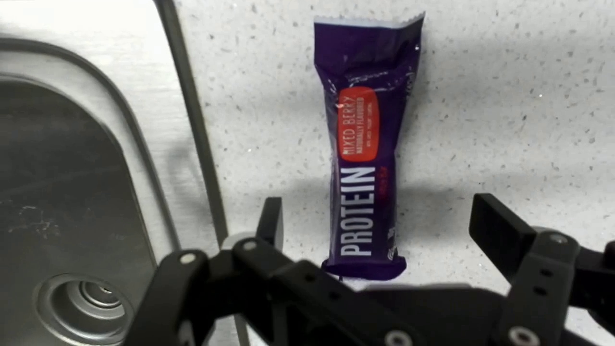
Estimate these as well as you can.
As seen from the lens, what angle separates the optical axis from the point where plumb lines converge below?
25 deg

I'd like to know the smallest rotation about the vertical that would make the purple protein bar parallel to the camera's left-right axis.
89 deg

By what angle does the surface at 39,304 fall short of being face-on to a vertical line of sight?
23 deg

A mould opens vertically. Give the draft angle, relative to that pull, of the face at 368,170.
86 deg

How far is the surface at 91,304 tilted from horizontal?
7 deg

